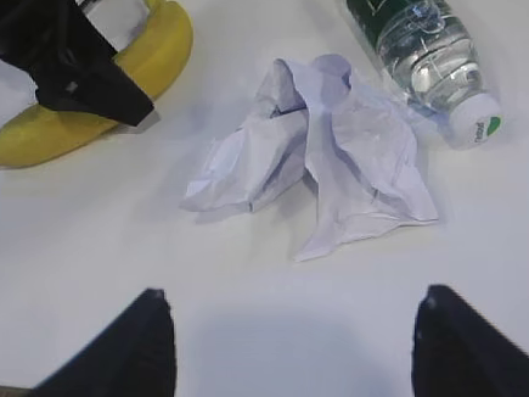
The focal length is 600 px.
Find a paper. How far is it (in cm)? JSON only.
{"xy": [315, 122], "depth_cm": 34.9}
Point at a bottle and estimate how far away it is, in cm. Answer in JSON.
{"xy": [423, 46], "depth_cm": 39.7}
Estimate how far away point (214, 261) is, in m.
0.384
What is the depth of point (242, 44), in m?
0.484
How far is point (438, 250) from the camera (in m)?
0.372
